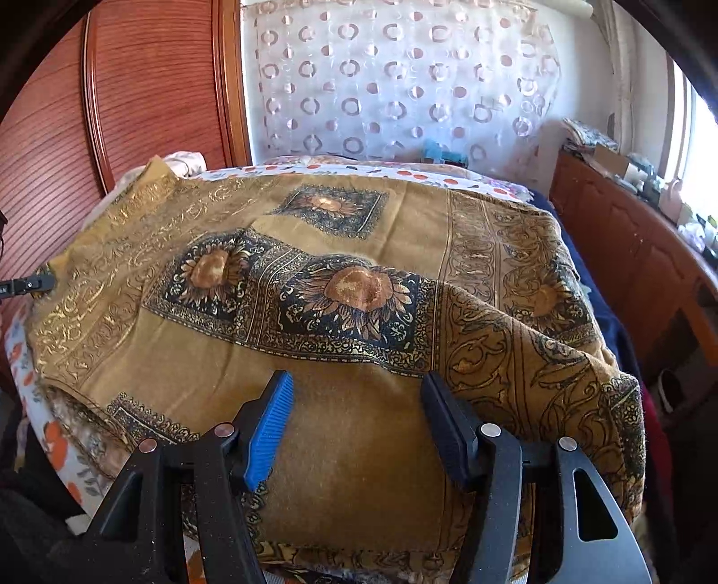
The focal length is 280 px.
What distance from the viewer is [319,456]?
0.320ft

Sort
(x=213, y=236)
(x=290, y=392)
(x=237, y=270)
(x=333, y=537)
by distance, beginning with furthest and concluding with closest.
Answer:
1. (x=213, y=236)
2. (x=237, y=270)
3. (x=290, y=392)
4. (x=333, y=537)

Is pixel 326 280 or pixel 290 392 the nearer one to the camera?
pixel 290 392

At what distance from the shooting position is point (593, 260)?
105.8 cm

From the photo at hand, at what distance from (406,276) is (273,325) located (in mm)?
79

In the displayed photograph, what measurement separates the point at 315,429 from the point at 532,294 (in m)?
0.16

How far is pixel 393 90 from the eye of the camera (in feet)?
4.81

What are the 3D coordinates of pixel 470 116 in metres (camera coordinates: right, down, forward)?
(0.767, -1.283, 1.449)

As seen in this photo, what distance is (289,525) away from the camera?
76 mm

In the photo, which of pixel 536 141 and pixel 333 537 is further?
pixel 536 141

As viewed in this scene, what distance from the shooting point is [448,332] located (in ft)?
0.43

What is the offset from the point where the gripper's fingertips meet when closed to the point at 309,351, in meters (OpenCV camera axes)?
(-0.024, -0.014, 0.002)

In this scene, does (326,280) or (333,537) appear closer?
(333,537)

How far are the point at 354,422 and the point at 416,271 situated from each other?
11.1 cm

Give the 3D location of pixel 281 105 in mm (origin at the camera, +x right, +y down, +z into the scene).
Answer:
(-590, -1541, 1676)

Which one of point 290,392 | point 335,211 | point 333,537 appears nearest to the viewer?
point 333,537

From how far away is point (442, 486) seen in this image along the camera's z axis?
0.09 meters

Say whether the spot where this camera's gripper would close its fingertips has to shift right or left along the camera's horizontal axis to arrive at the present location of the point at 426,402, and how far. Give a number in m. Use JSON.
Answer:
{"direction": "right", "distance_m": 0.026}

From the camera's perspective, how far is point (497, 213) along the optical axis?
0.824 ft

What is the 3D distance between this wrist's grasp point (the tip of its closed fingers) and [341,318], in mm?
33

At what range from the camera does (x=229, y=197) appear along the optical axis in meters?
0.29

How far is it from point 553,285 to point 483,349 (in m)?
0.09

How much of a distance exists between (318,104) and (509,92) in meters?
1.35

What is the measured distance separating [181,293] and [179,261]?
3.7 centimetres

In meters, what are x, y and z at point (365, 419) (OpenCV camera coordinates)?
(0.003, 0.047, 0.109)

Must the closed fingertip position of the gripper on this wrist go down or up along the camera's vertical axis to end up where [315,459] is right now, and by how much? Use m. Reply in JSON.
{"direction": "down", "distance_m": 0.024}

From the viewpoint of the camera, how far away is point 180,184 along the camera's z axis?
342 mm
